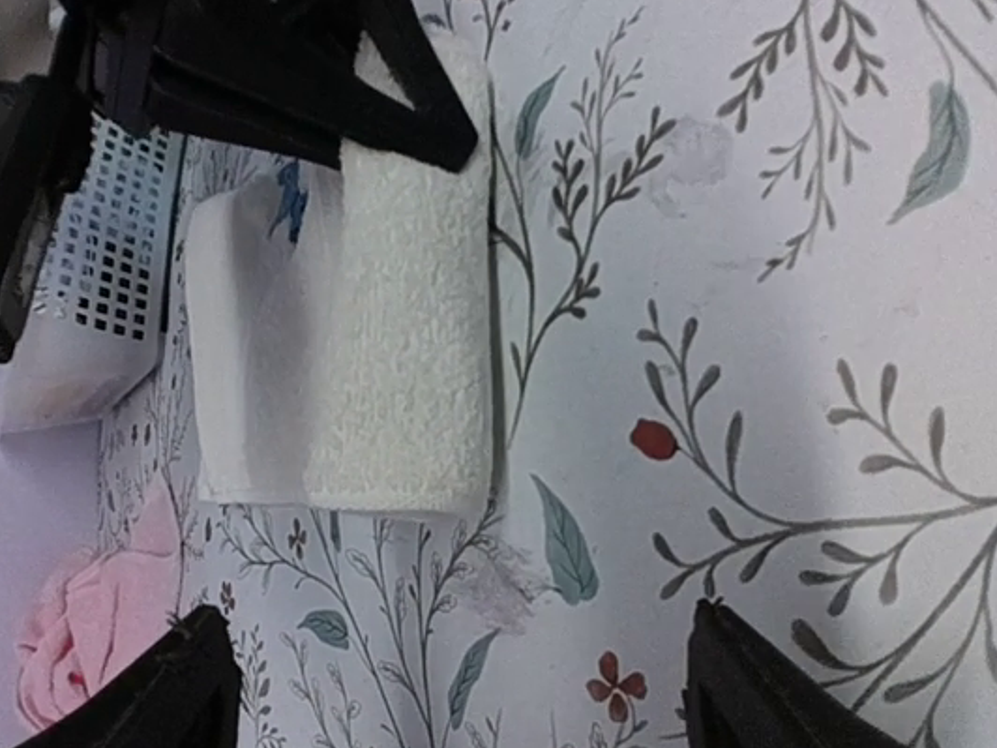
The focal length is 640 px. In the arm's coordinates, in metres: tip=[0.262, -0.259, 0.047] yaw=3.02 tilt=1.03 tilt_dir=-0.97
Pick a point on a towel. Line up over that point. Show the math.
Towel: at (104, 606)
Where the gripper would land: (618, 603)
Offset right in the picture ≈ -0.364 m
Offset up in the picture ≈ -0.068 m
Picture right, in the arm's axes = (cos(yaw), sin(yaw)) = (cos(3.02), sin(3.02)) = (-0.993, 0.121)
Picture up, in the arm's axes = (-sin(yaw), cos(yaw)) = (-0.121, -0.993)
Move = offset right × picture right + offset up × picture up = -0.364 × (-0.993, 0.121) + (-0.068) × (-0.121, -0.993) = (0.370, 0.023) m
New position = tip + move = (0.262, -0.259) + (0.370, 0.023) = (0.632, -0.236) m
Distance to move = √(0.370² + 0.023²) = 0.371 m
Lined up before the move (within 0.02 m)? 0.371 ≥ 0.02, so no
